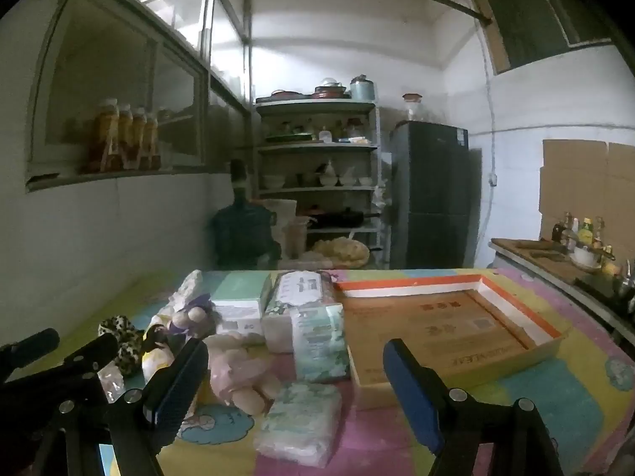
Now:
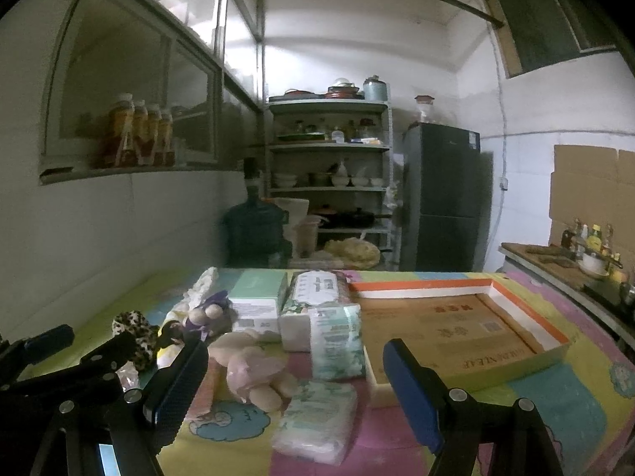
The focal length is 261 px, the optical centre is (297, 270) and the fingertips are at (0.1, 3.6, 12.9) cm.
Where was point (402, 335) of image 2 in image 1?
[398, 335]
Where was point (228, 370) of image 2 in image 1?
[211, 373]
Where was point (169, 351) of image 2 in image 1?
[153, 355]
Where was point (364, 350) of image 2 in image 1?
[347, 350]
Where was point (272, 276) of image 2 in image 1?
[256, 278]
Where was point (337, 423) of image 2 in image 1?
[321, 425]
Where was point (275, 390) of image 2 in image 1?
[258, 392]
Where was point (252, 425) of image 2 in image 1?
[236, 428]
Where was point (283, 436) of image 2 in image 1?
[266, 438]
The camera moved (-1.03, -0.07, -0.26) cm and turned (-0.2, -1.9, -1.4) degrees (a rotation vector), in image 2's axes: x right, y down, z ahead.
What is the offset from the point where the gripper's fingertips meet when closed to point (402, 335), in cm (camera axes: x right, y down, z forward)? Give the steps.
Match in image 1: (398, 335)
Lens distortion: small
Without the rotation = (398, 335) rotated by (0.2, 1.9, 1.4) degrees = (406, 337)
Shift in x = 406 − 402 = 4 px, too small to triangulate
Estimated depth ≈ 30.8 cm
Right of the camera ≈ 13.5 cm
Down from the camera ≈ 8.4 cm
From the fingertips = (right, down, depth) − fingertips = (13.5, 8.4, 30.8) − (0.1, 3.6, 12.9) = (13.4, 4.8, 17.9) cm
Is that point where the fingertips would close? no
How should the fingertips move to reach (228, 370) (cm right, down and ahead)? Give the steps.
Match in image 1: (211, 373)
Lens distortion: too large to triangulate
Estimated depth ≈ 23.4 cm
Right of the camera ≈ -6.7 cm
Down from the camera ≈ 9.7 cm
From the fingertips = (right, down, depth) − fingertips = (-6.7, 9.7, 23.4) − (0.1, 3.6, 12.9) = (-6.8, 6.1, 10.5) cm
Is that point where the fingertips would close? no
